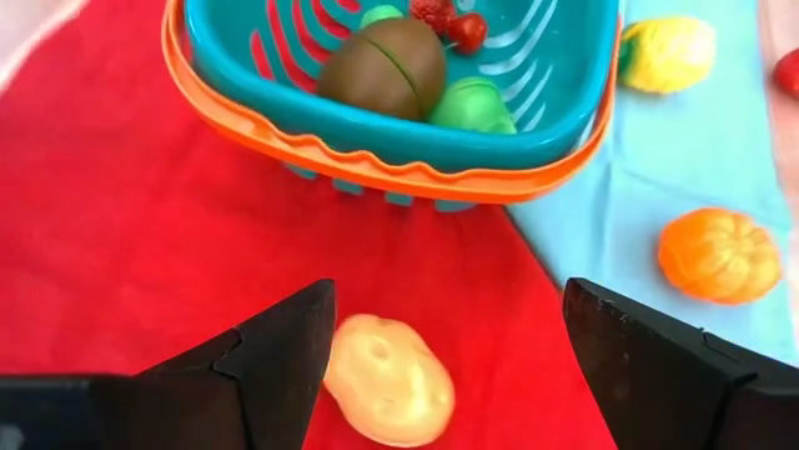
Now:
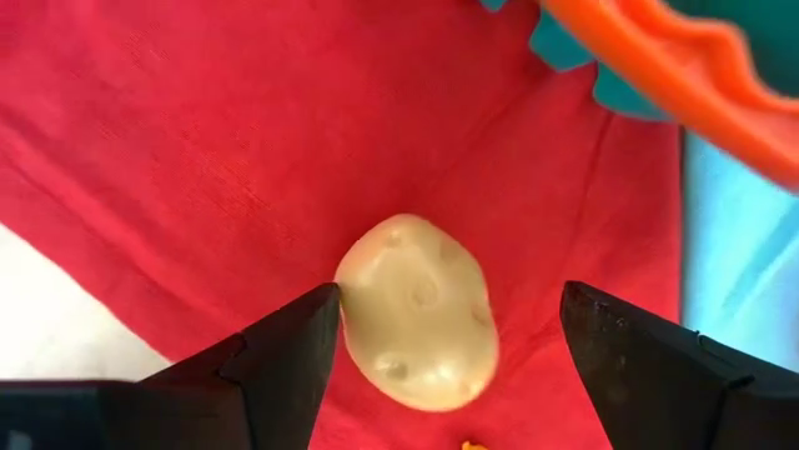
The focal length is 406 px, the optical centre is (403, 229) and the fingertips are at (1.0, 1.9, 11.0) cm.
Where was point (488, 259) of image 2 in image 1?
[421, 327]
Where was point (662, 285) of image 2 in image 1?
[542, 297]
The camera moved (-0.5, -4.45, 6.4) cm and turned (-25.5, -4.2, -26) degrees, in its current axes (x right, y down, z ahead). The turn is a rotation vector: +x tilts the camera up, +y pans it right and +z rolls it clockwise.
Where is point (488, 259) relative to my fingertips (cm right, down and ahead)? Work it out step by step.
In image 1: (421, 327)
Lens distortion: small
With the camera's turn undone = (421, 327) rotated by (25.5, 4.2, 26) degrees = (446, 154)
Shift in y = 154 − 259 = -105 px
Pixels from centre = 154 − 229 = -75 px
Depth = (focal length × move down − pixels from centre × move ahead) ÷ shift = (406 × (-4.45) − (-75) × 6.4) ÷ (-105) = (-1806.7 − (-480)) ÷ (-105) = -1326.7 ÷ (-105) = 12.6 cm
Right of the camera = (x − centre x) × depth ÷ focal length = (488 − 403) × 12.6 ÷ 406 = 2.6 cm
Down from the camera = (y − centre y) × depth ÷ focal length = (259 − 229) × 12.6 ÷ 406 = 0.9 cm
From the fingertips = (right, down, depth) − fingertips = (2.6, 0.9, 12.6) − (1.0, 1.9, 11.0) = (1.6, -1.0, 1.6) cm
Is that point where the fingertips would close? no
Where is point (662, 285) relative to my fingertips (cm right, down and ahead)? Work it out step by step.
In image 1: (542, 297)
Lens distortion: small
With the camera's turn undone = (542, 297) rotated by (25.5, 4.2, 26) degrees = (570, 182)
Shift in y = 182 − 285 = -103 px
Pixels from centre = 182 − 229 = -47 px
Depth = (focal length × move down − pixels from centre × move ahead) ÷ shift = (406 × (-4.45) − (-47) × 6.4) ÷ (-103) = (-1806.7 − (-300.8)) ÷ (-103) = -1505.9 ÷ (-103) = 14.6 cm
Right of the camera = (x − centre x) × depth ÷ focal length = (662 − 403) × 14.6 ÷ 406 = 9.3 cm
Down from the camera = (y − centre y) × depth ÷ focal length = (285 − 229) × 14.6 ÷ 406 = 2.0 cm
From the fingertips = (right, down, depth) − fingertips = (9.3, 2.0, 14.6) − (1.0, 1.9, 11.0) = (8.3, 0.1, 3.6) cm
Is that point where the fingertips would close? no
